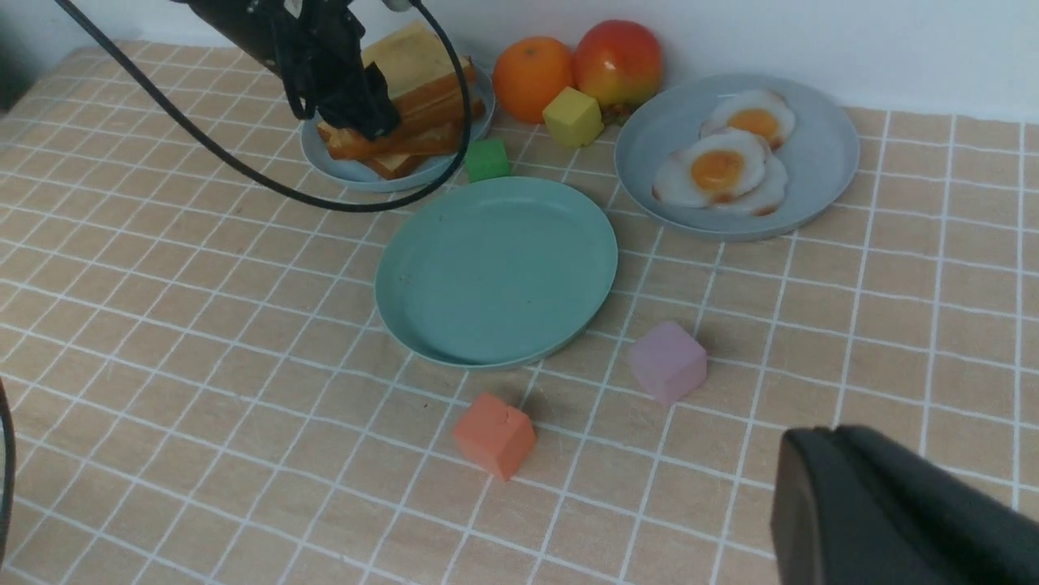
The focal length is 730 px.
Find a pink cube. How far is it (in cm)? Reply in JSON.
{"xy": [666, 356], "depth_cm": 46.0}
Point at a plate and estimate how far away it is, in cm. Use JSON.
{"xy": [496, 273], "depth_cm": 56.8}
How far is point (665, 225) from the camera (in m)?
0.556
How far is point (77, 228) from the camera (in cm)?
70.1
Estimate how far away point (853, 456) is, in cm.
9.8
